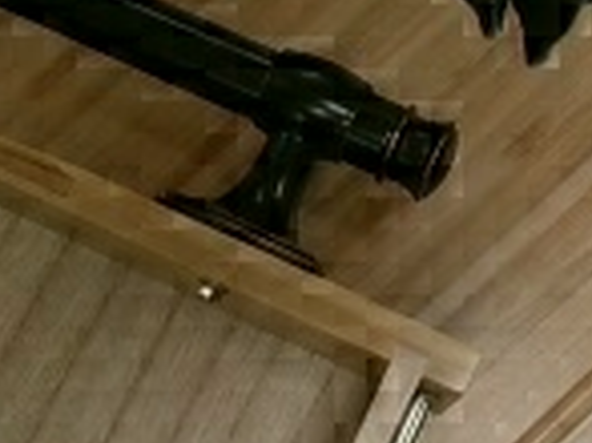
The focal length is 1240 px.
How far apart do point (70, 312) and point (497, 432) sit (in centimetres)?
14.6

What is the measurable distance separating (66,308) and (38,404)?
0.033 metres

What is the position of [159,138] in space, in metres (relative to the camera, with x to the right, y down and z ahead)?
(-0.048, -0.029, 0.434)

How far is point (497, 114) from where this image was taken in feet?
1.414

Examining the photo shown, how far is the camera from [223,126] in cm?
43.4

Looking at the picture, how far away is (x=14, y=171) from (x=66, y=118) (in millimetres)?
103

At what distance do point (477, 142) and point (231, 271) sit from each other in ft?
0.457

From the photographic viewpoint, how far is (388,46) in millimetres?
437

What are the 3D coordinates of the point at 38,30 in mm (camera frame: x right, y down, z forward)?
(-92, -68, 443)

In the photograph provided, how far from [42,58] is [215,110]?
0.065 metres

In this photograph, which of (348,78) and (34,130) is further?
(34,130)

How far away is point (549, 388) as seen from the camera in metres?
0.413

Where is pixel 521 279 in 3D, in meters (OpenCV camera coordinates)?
(0.076, 0.020, 0.420)

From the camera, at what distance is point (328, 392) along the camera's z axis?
1.309ft

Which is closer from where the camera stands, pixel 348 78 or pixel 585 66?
pixel 348 78

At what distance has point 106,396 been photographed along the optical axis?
402 mm

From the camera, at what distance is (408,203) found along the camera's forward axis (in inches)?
16.76

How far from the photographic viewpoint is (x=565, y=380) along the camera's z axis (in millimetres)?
413

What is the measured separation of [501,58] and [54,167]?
0.580ft

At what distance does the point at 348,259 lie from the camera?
423mm
